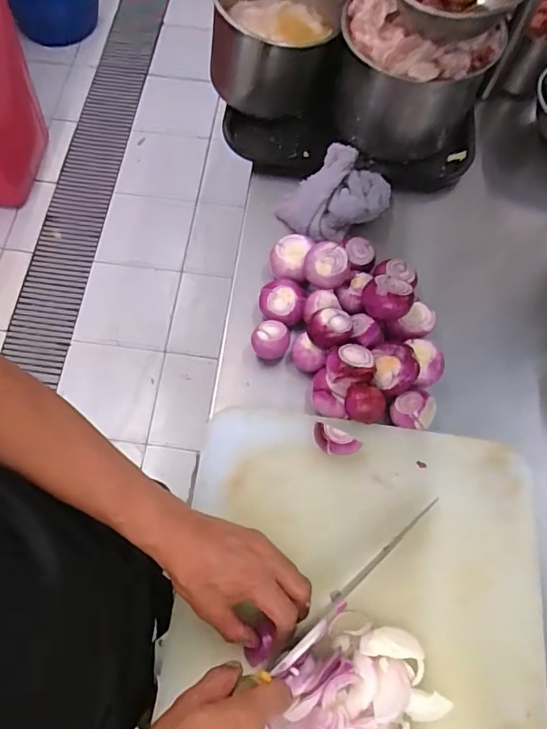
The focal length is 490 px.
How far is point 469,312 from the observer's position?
0.645 m

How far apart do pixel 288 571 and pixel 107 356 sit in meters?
1.271

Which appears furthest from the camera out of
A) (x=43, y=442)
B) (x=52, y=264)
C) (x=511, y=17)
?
(x=52, y=264)

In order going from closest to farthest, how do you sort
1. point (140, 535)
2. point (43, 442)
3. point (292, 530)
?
point (43, 442), point (140, 535), point (292, 530)

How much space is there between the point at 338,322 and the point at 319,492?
0.600ft

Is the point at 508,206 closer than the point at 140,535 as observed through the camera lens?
No

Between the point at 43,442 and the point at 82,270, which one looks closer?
the point at 43,442

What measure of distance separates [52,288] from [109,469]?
4.713 feet

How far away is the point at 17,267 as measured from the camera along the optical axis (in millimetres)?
1614

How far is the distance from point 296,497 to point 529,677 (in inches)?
10.38

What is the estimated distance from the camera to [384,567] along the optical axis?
1.598ft

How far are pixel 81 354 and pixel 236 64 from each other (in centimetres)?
107.8

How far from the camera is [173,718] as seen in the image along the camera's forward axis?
0.302 meters

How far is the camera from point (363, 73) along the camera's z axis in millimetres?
664

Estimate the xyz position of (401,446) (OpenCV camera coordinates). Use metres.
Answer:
(0.132, 0.091, 0.527)

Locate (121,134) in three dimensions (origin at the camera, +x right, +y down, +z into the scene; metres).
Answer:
(-0.612, -0.889, 1.998)

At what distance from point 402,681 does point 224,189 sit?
5.250 feet

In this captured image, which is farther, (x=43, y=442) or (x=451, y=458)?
(x=451, y=458)

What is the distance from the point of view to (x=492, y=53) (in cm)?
63.8

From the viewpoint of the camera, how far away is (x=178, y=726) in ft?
0.970

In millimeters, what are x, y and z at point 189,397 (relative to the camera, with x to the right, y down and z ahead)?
(-262, 111, 1479)

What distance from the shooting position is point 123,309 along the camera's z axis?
66.06 inches

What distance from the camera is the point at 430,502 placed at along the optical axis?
498 millimetres
